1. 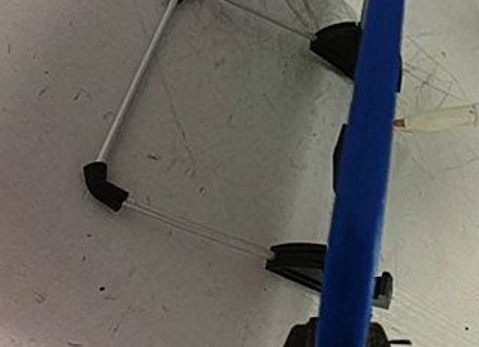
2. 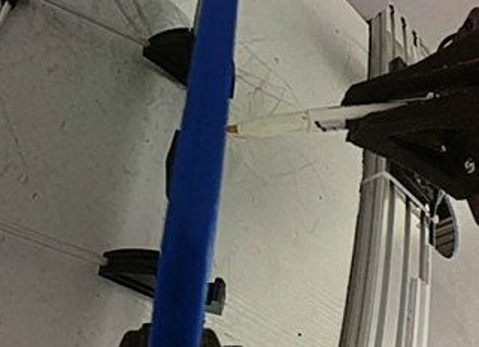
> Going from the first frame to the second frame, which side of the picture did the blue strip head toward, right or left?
left
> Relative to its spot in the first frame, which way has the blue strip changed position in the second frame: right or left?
left
